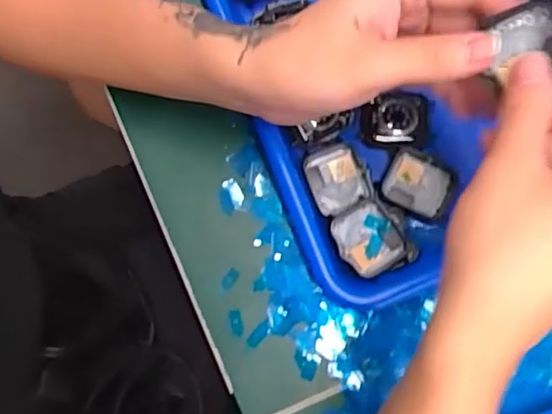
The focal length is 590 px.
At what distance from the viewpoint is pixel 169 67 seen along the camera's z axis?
1.044 feet

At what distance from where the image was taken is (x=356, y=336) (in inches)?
14.41

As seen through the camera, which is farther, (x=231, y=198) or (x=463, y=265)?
(x=231, y=198)

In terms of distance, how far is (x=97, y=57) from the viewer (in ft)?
1.143

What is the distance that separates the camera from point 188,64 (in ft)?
1.016

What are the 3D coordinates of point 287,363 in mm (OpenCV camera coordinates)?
(7, 97, 367)

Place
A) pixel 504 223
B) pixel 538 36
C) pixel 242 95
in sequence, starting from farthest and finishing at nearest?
pixel 242 95 → pixel 538 36 → pixel 504 223

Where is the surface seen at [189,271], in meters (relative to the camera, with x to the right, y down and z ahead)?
(-0.055, 0.041, 0.379)

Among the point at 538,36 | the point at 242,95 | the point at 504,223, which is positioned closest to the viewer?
the point at 504,223

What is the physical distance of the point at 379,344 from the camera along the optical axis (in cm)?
36.4

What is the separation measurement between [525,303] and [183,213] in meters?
0.226

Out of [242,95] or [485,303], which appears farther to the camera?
[242,95]

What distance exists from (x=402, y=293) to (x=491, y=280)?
4.87 inches

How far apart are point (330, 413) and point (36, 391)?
20.5 centimetres

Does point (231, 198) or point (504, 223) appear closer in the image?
point (504, 223)

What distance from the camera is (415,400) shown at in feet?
0.820

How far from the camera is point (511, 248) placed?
0.746 feet

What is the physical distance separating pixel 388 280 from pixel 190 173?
0.145 meters

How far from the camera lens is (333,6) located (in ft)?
0.922

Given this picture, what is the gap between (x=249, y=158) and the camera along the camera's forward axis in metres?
0.388

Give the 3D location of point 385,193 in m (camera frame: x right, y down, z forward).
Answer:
(0.068, -0.008, 0.371)

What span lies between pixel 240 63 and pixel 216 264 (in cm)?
13.8

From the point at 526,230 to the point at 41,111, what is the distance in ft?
3.609
